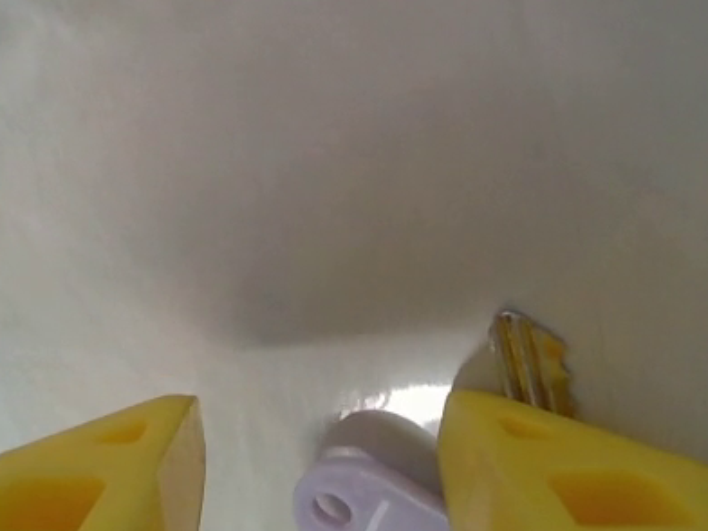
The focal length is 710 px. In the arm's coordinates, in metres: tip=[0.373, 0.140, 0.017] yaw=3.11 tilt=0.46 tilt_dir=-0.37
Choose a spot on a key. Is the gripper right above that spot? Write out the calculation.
Key: pixel (371, 519)
Going straight down, the gripper lands at: (342, 402)
Error right in the image ≈ 0.007 m
Error up in the image ≈ -0.016 m
Image right, in the arm's axes = (cos(yaw), sin(yaw)) = (cos(3.11), sin(3.11)) = (-1.000, 0.032)
Image up, in the arm's axes = (-sin(yaw), cos(yaw)) = (-0.032, -1.000)
Move = error right · image right + error up · image up = 0.007 · (-1.000, 0.032) + (-0.016) · (-0.032, -1.000) = (-0.006, 0.016) m
Goal = tip + move = (0.373, 0.140) + (-0.006, 0.016) = (0.367, 0.156) m
Distance to move = √((-0.006)² + 0.016²) = 0.017 m
Lined up (within 0.02 m)? 0.017 < 0.02, so yes
